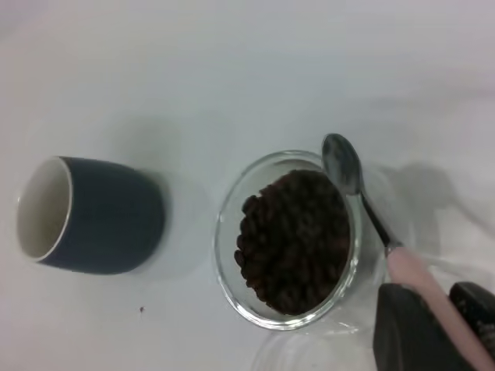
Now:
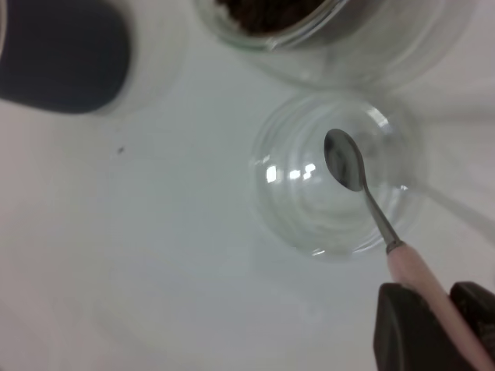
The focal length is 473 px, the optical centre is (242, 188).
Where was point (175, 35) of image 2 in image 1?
[206, 227]
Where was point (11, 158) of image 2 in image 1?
[42, 282]
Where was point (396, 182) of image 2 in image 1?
out of view
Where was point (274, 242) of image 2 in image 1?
out of view
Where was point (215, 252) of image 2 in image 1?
out of view
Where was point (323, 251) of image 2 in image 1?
out of view
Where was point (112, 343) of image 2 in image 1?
out of view
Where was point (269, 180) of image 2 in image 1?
out of view
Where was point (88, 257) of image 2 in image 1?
out of view
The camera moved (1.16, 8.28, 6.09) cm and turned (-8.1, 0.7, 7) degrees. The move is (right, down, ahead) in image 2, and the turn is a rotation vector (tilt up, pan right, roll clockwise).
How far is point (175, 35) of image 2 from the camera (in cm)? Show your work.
Match in image 1: (206, 227)
Lens distortion: small
Corrected for the turn = (206, 227) rotated by (8.1, -0.7, -7) degrees = (201, 165)
Parallax in y = 165 − 35 = 130 px
Pixels from centre = 165 − 188 = -23 px
Depth = (focal length × move down − pixels from centre × move ahead) ÷ parallax = (473 × 8.28 − (-23) × 6.09) ÷ 130 = (3916.44 − (-140.07)) ÷ 130 = 4056.51 ÷ 130 = 31.2 cm
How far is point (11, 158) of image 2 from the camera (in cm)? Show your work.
Match in image 1: (42, 282)
Lens distortion: small
Corrected for the turn = (42, 282) rotated by (8.1, -0.7, -7) degrees = (48, 238)
Parallax in y = 238 − 158 = 80 px
Pixels from centre = 238 − 188 = 50 px
Depth = (focal length × move down − pixels from centre × move ahead) ÷ parallax = (473 × 8.28 − 50 × 6.09) ÷ 80 = (3916.44 − 304.5) ÷ 80 = 3611.94 ÷ 80 = 45.1 cm
